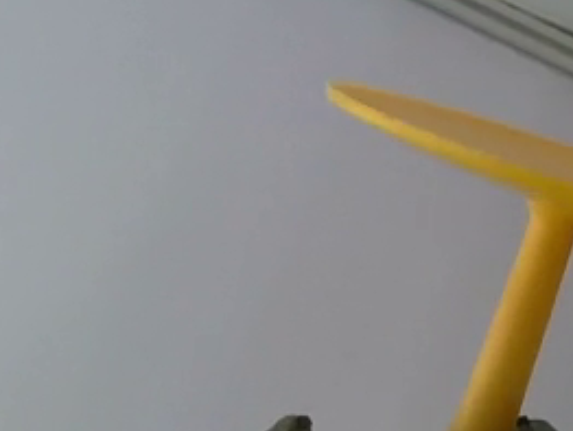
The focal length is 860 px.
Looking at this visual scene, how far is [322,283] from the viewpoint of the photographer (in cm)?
84.8

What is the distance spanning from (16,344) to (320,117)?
355mm

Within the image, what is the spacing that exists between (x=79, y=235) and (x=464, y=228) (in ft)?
1.209

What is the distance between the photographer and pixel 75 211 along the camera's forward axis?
2.773 ft

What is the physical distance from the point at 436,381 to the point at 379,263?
0.436ft

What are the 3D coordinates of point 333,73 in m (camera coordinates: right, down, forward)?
(0.048, -0.137, 0.858)

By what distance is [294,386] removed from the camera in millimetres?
841

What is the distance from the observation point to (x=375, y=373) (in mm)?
845

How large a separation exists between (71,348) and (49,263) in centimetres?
8.2

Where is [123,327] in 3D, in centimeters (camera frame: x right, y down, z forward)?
(-15.1, 10.7, 84.0)

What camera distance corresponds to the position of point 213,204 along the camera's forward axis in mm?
849

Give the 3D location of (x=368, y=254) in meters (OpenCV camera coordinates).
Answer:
(0.082, 0.039, 0.850)

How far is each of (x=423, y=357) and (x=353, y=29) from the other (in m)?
0.331

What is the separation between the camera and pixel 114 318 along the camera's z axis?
84.0 centimetres

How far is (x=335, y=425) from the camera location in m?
0.840

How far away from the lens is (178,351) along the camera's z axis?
840 mm

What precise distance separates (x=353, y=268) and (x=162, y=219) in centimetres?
18.6

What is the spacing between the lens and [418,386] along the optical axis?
0.845 meters
